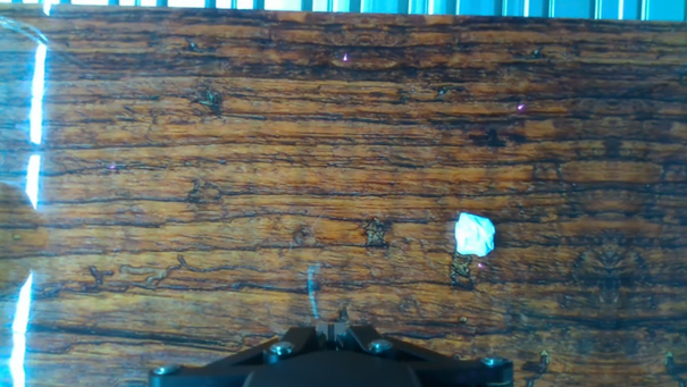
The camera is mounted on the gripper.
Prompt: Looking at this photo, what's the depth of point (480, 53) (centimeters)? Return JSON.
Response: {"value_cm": 42.9}

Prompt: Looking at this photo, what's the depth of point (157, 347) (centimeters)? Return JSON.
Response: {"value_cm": 42.7}

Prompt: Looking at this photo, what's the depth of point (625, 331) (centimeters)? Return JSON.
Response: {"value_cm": 43.2}

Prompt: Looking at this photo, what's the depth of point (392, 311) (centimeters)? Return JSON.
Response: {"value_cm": 42.9}

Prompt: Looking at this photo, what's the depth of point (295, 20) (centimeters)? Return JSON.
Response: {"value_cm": 42.7}

